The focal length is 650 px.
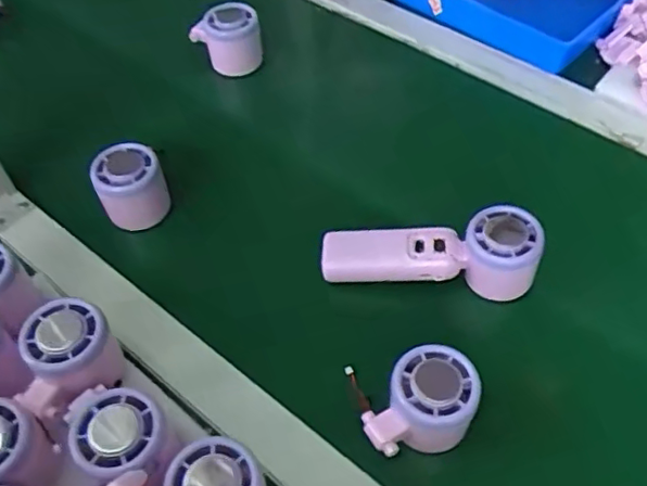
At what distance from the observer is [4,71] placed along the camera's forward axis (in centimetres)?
81.3

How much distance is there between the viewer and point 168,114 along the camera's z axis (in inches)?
34.96

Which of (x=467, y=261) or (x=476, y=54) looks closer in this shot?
(x=467, y=261)

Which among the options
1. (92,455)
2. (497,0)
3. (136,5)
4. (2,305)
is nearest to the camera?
(92,455)

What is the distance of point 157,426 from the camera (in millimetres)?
392

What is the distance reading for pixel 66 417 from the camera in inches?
16.75

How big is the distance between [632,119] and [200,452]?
0.500 m

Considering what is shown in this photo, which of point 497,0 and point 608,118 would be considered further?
point 497,0

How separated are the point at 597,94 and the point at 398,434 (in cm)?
40.9

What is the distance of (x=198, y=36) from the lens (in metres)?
0.720

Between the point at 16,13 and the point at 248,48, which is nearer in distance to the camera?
the point at 248,48

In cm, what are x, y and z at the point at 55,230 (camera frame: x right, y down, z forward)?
(-23.9, -1.1, 58.2)

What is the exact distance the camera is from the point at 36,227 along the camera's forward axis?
58.6 cm

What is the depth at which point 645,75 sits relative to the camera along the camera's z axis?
2.129ft

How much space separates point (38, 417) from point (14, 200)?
0.246m

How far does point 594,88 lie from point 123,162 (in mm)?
455

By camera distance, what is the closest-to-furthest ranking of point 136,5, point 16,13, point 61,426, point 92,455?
point 92,455, point 61,426, point 16,13, point 136,5

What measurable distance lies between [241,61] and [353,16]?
0.474ft

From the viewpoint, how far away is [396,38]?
2.469 ft

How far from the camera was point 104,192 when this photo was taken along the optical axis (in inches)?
21.26

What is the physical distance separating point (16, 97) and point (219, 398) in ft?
1.792

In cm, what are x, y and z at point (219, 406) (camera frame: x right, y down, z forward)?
(-7.7, 12.1, 48.5)

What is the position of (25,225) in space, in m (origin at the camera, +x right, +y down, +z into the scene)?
(-0.267, -0.016, 0.586)
